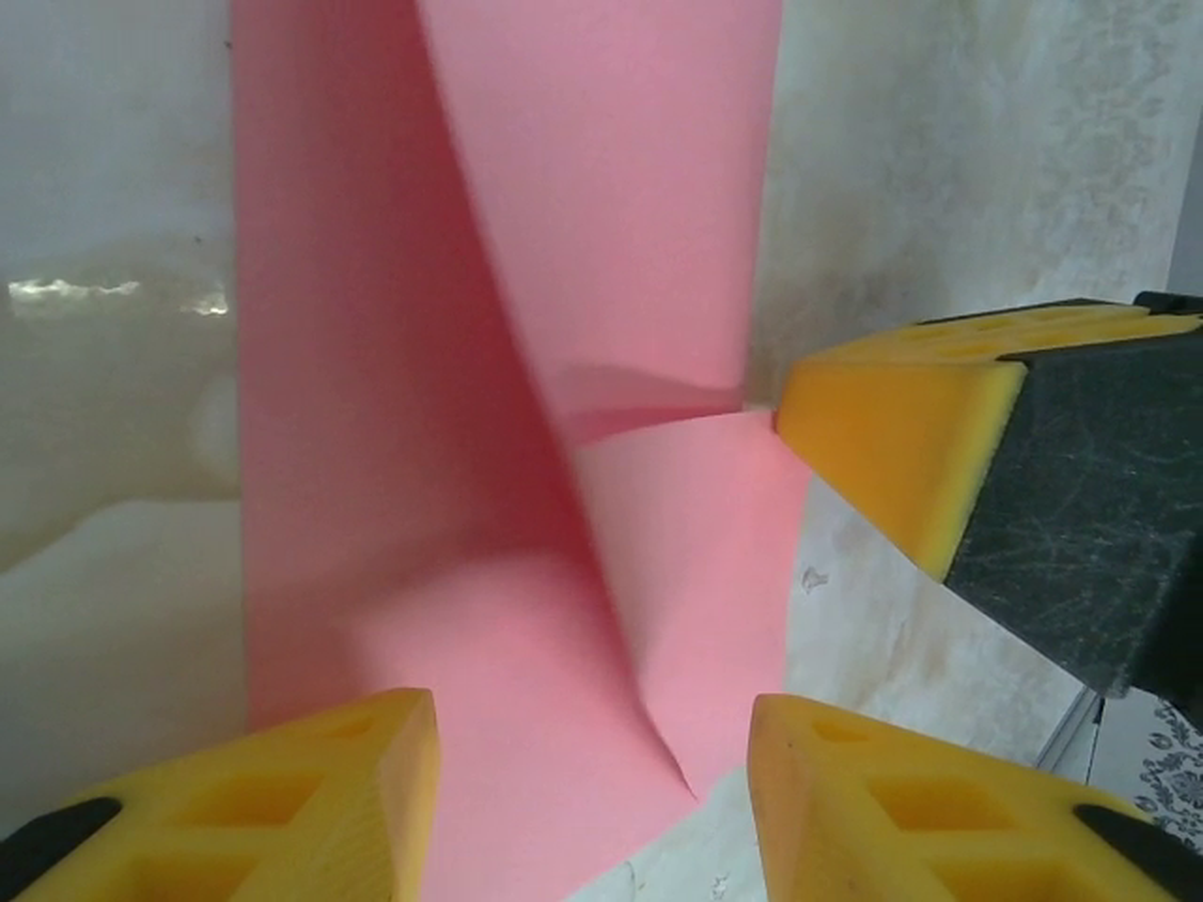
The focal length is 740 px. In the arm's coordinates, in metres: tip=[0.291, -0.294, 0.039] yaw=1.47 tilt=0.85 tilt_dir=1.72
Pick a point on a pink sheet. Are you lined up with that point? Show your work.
Pink sheet: pixel (594, 643)
Where the gripper would land if it went straight down: (471, 657)
Error right in the image ≈ 0.026 m
Error up in the image ≈ -0.007 m
Image right, in the arm's axes = (cos(yaw), sin(yaw)) = (cos(1.47), sin(1.47)) = (0.101, 0.995)
Image up, in the arm's axes = (-sin(yaw), cos(yaw)) = (-0.995, 0.101)
Move = error right * image right + error up * image up = 0.026 * (0.101, 0.995) + (-0.007) * (-0.995, 0.101) = (0.010, 0.025) m
New position = tip + move = (0.291, -0.294) + (0.010, 0.025) = (0.301, -0.269) m
Distance to move = sqrt(0.010^2 + 0.025^2) = 0.027 m
Lined up (within 0.02 m)? 0.027 >= 0.02, so no
